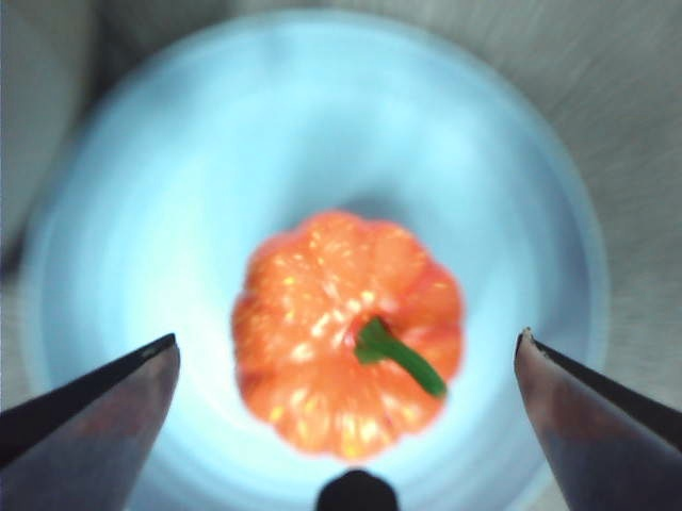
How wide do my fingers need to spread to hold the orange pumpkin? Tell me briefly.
The orange pumpkin is roughly 2.7 in across.
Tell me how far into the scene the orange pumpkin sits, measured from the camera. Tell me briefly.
Looking through the camera, the orange pumpkin is about 5.4 in away.
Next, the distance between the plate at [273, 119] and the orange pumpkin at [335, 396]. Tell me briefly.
From the plate at [273, 119] to the orange pumpkin at [335, 396] it is 4.3 in.
